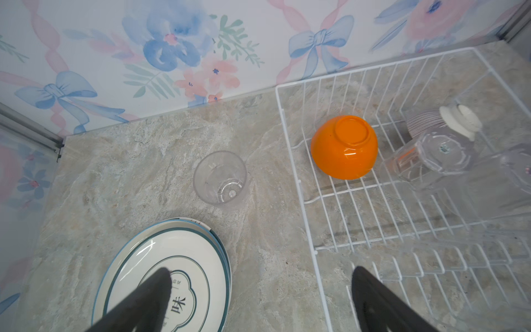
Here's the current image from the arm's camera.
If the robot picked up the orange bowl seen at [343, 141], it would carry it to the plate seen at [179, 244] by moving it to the left in the frame.
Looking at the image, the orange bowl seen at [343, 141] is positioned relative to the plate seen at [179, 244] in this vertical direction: up.
